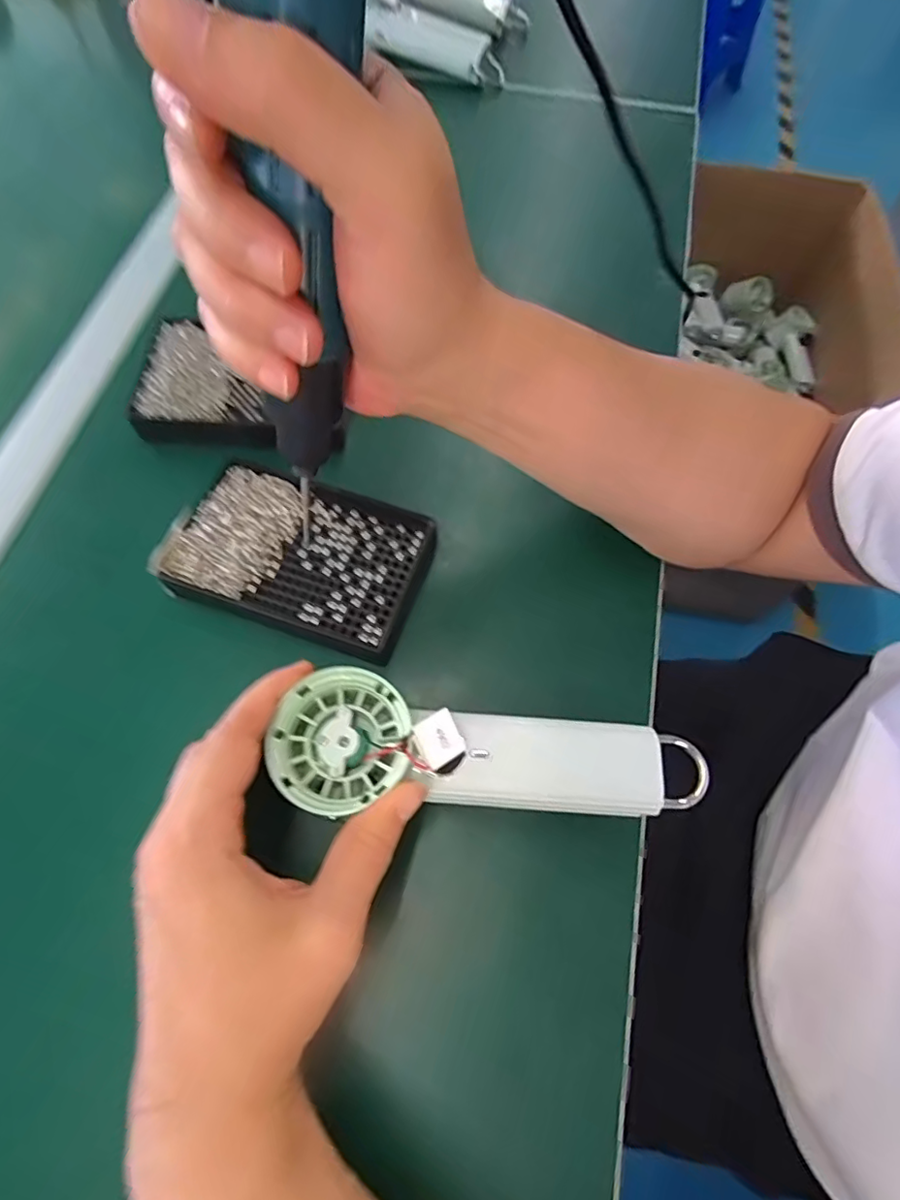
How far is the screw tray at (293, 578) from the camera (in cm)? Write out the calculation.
Endpoints: (173, 522), (411, 606)
Physical size ≈ 14.7 cm
Size in pixels = sqrt((411 - 173)^2 + (606 - 522)^2) = 252 px
Focal length ≈ 570 px
Distance = focal length * physical size / size in pixels = 570 * 14.7 / 252 = 33.2 cm
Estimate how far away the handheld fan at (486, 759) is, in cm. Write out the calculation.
Endpoints: (263, 754), (701, 754)
Physical size ≈ 19.7 cm
Size in pixels = 701 - 263 = 438 px
Distance = focal length * physical size / size in pixels = 570 * 19.7 / 438 = 25.6 cm
